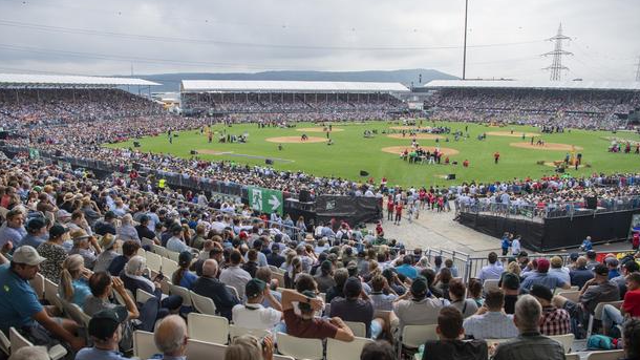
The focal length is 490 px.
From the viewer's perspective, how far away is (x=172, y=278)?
765 cm

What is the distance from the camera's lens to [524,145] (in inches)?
2119

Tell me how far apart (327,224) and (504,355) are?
60.5 ft

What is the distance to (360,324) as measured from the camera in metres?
6.10

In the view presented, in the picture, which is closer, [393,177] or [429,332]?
[429,332]

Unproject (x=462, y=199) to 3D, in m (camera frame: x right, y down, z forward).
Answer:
(7.57, 1.06, 25.94)

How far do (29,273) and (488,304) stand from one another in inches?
211

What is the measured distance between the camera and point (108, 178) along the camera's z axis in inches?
1151

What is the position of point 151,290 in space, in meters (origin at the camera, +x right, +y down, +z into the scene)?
(-2.39, 1.57, 6.87)

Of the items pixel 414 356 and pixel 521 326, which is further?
pixel 414 356

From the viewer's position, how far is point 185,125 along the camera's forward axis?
73.6 m

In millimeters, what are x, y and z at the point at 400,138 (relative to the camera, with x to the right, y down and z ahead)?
(10208, -5337, 61913)

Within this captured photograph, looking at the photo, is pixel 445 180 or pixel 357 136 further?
pixel 357 136

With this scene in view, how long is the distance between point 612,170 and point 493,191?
53.2 ft

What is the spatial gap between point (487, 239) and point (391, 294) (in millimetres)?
17205

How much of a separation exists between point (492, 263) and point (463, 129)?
63.8 m

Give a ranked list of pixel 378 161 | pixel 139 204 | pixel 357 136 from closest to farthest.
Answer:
pixel 139 204 < pixel 378 161 < pixel 357 136

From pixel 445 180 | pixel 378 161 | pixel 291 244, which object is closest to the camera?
pixel 291 244

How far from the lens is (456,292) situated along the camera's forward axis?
644 centimetres

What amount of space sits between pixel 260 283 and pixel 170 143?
2031 inches

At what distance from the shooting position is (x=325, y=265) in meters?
8.65

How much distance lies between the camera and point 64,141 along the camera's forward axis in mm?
49420

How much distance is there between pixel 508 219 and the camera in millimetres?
22794
